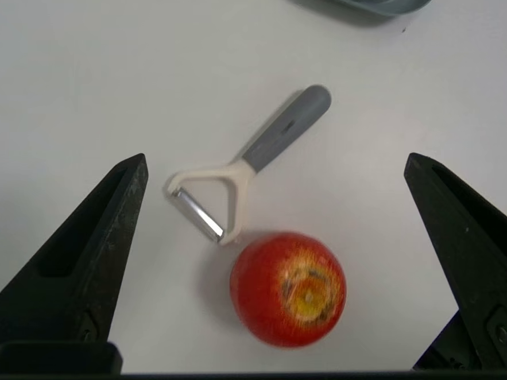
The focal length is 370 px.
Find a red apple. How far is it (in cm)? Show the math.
Pixel: (287, 278)
Opposite edges: (267, 237), (310, 342)
Size in pixels = √((310 - 267)² + (342 - 237)²) = 113 px
Physical size ≈ 7.1 cm
Distance = focal length × physical size / size in pixels = 370 × 7.1 / 113 = 23.2 cm
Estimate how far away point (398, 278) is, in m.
0.305
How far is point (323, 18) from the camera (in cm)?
31.0
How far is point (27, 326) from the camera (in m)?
0.064
